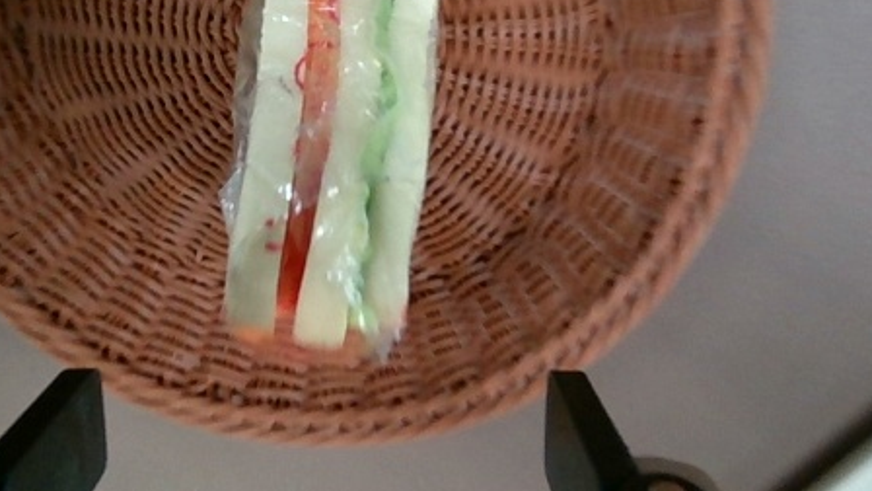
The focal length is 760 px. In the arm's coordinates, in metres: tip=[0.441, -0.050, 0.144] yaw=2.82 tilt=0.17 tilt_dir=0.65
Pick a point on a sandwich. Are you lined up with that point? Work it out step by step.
Sandwich: pixel (337, 112)
Spot straight below the gripper: (342, 336)
Error right in the image ≈ -0.004 m
Error up in the image ≈ 0.047 m
Image right, in the arm's axes = (cos(yaw), sin(yaw)) = (cos(2.82), sin(2.82)) = (-0.949, 0.316)
Image up, in the arm's axes = (-sin(yaw), cos(yaw)) = (-0.316, -0.949)
Move = error right * image right + error up * image up = -0.004 * (-0.949, 0.316) + 0.047 * (-0.316, -0.949) = (-0.011, -0.046) m
Goal = tip + move = (0.441, -0.050) + (-0.011, -0.046) = (0.430, -0.096) m
Length of the move = sqrt((-0.011)^2 + (-0.046)^2) = 0.047 m
Lined up (within 0.02 m)? 0.047 >= 0.02, so no
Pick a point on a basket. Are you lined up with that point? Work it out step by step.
Basket: pixel (34, 53)
Spot straight below the gripper: (342, 336)
Error right in the image ≈ -0.136 m
Error up in the image ≈ 0.044 m
Image right, in the arm's axes = (cos(yaw), sin(yaw)) = (cos(2.82), sin(2.82)) = (-0.949, 0.316)
Image up, in the arm's axes = (-sin(yaw), cos(yaw)) = (-0.316, -0.949)
Move = error right * image right + error up * image up = -0.136 * (-0.949, 0.316) + 0.044 * (-0.316, -0.949) = (0.115, -0.085) m
Goal = tip + move = (0.441, -0.050) + (0.115, -0.085) = (0.556, -0.135) m
Length of the move = sqrt(0.115^2 + (-0.085)^2) = 0.143 m
Lined up (within 0.02 m)? 0.143 >= 0.02, so no
